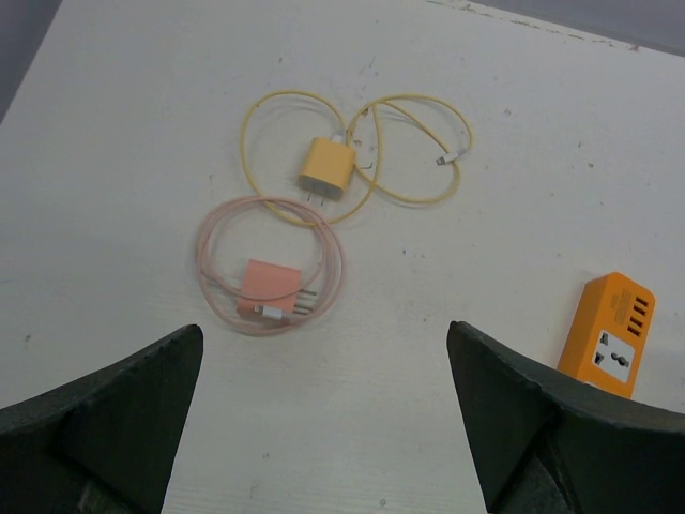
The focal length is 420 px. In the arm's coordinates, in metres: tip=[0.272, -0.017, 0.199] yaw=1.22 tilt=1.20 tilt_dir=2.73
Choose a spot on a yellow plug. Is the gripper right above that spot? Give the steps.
Yellow plug: at (326, 171)
Spot straight below the gripper: (296, 376)
Error right in the image ≈ 0.018 m
Error up in the image ≈ 0.166 m
Image right, in the arm's axes = (cos(yaw), sin(yaw)) = (cos(1.22), sin(1.22)) = (0.344, 0.939)
Image up, in the arm's axes = (-sin(yaw), cos(yaw)) = (-0.939, 0.344)
Move = error right × image right + error up × image up = 0.018 × (0.344, 0.939) + 0.166 × (-0.939, 0.344) = (-0.150, 0.074) m
New position = tip + move = (0.272, -0.017) + (-0.150, 0.074) = (0.122, 0.057) m
Distance to move = √((-0.150)² + 0.074²) = 0.167 m
Lined up (within 0.02 m)? 0.167 ≥ 0.02, so no
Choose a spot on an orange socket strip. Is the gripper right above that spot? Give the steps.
Orange socket strip: at (607, 334)
Spot straight below the gripper: (296, 376)
Error right in the image ≈ 0.259 m
Error up in the image ≈ 0.034 m
Image right, in the arm's axes = (cos(yaw), sin(yaw)) = (cos(1.22), sin(1.22)) = (0.344, 0.939)
Image up, in the arm's axes = (-sin(yaw), cos(yaw)) = (-0.939, 0.344)
Move = error right × image right + error up × image up = 0.259 × (0.344, 0.939) + 0.034 × (-0.939, 0.344) = (0.057, 0.255) m
New position = tip + move = (0.272, -0.017) + (0.057, 0.255) = (0.329, 0.238) m
Distance to move = √(0.057² + 0.255²) = 0.261 m
Lined up (within 0.02 m)? 0.261 ≥ 0.02, so no
